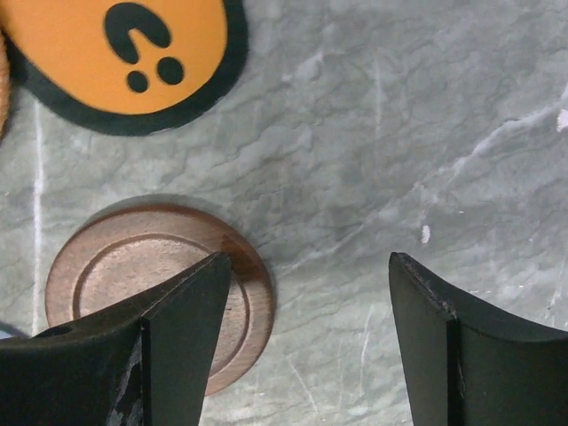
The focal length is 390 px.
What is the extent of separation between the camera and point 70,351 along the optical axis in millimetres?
61

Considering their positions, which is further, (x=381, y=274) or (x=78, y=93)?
(x=381, y=274)

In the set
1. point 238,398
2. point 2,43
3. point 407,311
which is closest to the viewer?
point 407,311

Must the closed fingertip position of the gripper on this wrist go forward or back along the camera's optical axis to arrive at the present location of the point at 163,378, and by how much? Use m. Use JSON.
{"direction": "back", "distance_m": 0.056}

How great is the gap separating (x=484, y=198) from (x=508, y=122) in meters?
0.032

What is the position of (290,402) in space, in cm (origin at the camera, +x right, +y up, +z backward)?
(0.4, -9.1, -18.5)

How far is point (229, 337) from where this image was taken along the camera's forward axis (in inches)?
6.68

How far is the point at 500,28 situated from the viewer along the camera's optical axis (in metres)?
0.138

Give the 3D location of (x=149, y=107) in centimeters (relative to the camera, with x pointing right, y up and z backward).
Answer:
(-4.8, 3.8, -14.4)

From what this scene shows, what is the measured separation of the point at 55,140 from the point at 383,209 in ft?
0.420

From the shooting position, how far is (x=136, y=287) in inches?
6.48

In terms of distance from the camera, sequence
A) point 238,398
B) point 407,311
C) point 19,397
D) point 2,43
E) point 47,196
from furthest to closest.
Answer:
point 238,398 > point 47,196 > point 2,43 > point 407,311 > point 19,397

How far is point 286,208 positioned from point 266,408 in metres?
0.100

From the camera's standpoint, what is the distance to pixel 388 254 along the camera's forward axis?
6.45 inches

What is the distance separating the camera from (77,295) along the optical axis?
0.164 m

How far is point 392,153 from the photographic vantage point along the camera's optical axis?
0.497 feet

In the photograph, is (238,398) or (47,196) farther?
(238,398)

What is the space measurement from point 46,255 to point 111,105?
67 mm

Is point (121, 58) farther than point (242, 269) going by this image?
No

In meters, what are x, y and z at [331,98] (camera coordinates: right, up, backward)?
(0.018, 0.043, -0.145)

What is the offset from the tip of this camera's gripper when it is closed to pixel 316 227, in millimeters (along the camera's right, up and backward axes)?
(4, 12, -11)

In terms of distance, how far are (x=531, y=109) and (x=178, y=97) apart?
0.138 metres

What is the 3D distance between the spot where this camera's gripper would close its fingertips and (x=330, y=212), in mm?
22

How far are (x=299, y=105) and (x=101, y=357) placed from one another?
0.108 metres

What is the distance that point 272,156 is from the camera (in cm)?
15.2

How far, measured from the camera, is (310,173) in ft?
0.503

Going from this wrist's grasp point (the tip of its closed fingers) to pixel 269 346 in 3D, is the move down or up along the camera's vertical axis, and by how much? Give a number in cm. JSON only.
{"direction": "down", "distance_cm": 4.3}
